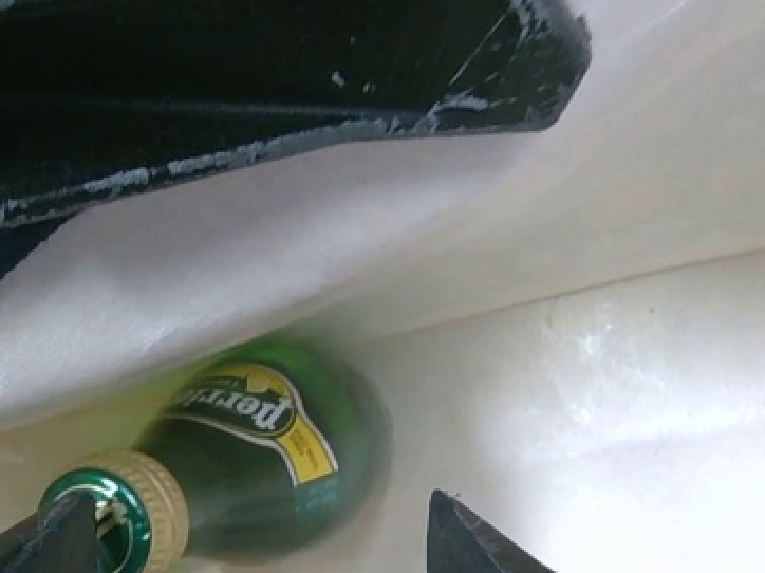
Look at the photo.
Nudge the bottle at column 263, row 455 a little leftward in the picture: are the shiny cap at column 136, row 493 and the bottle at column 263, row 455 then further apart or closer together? closer together
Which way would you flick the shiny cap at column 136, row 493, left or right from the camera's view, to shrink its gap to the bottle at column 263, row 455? right
